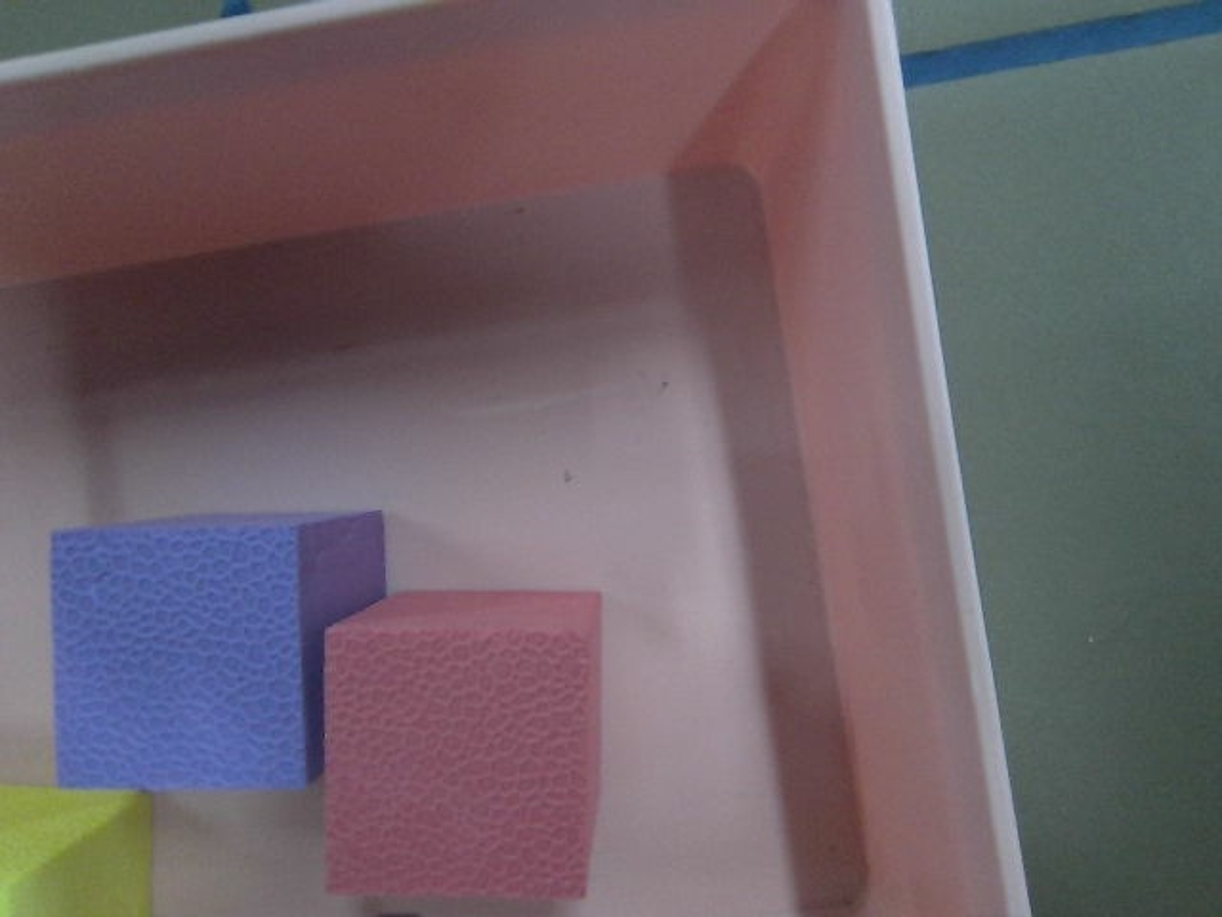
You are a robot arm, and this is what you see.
Question: From what you can see, is the purple block located at column 193, row 619 too wide to fit between fingers opened to 4 centimetres?
Answer: yes

Question: Which way, up or down in the image, would the yellow-green block located at column 73, row 845 have to slide to end up at the purple block located at column 193, row 619?
Answer: up

Question: To get the yellow-green block located at column 73, row 845 to the horizontal middle of the wrist-camera image, which way does it need to be moved sideways?
Answer: right

Question: Which horizontal direction must the purple block located at column 193, row 619 itself travel to be centred in the picture?
Answer: right

